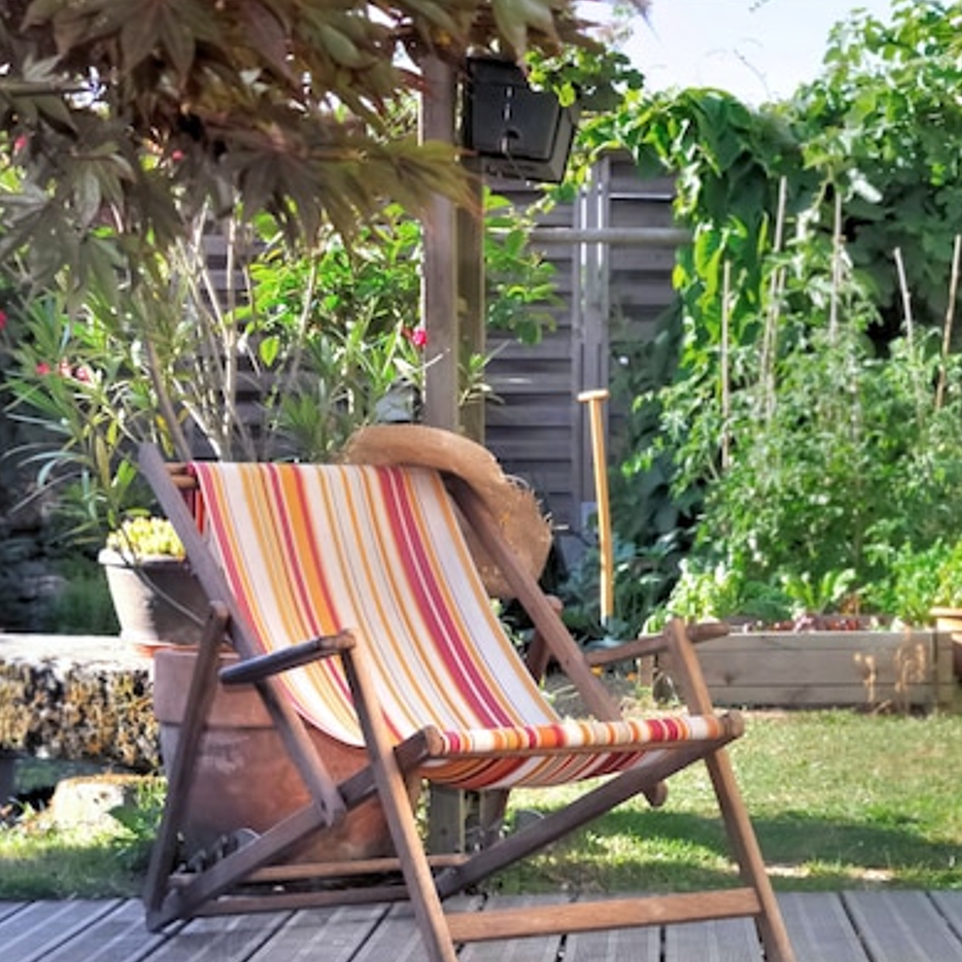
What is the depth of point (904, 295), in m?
7.283
